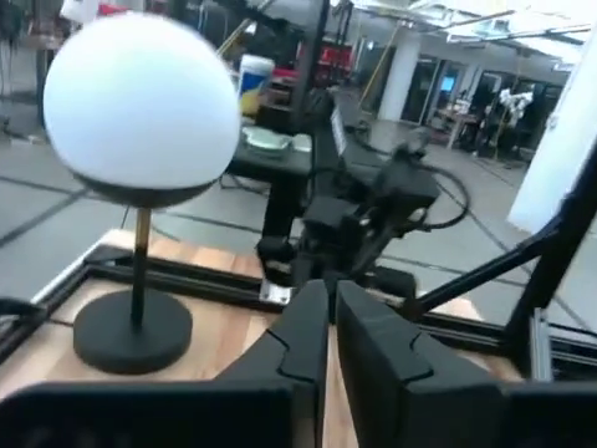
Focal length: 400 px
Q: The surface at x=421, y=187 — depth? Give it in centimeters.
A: Roughly 43.7 cm from the viewpoint.
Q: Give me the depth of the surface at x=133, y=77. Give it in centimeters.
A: I'd say 37.7 cm.
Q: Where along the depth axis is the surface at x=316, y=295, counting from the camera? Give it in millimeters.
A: Roughly 96 mm.
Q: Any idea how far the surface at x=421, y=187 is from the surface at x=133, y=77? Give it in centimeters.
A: Best guess: 31.1 cm.
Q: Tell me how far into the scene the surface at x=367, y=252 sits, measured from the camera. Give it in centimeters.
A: It's roughly 43.8 cm from the lens.
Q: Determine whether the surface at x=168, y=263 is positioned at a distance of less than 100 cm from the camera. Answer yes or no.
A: yes
